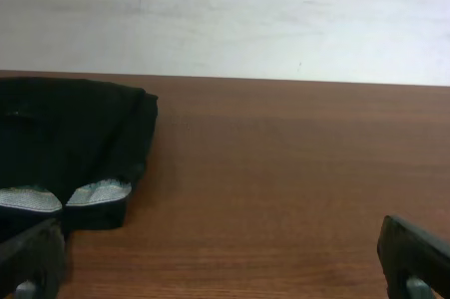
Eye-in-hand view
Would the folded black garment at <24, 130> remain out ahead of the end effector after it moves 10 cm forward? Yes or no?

Yes

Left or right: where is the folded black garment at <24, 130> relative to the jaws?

Left

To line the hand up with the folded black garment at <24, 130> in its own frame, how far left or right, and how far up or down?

Left 20.0 cm, then down 7.8 cm

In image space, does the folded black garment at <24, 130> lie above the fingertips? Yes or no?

Yes

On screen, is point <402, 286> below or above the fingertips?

Below

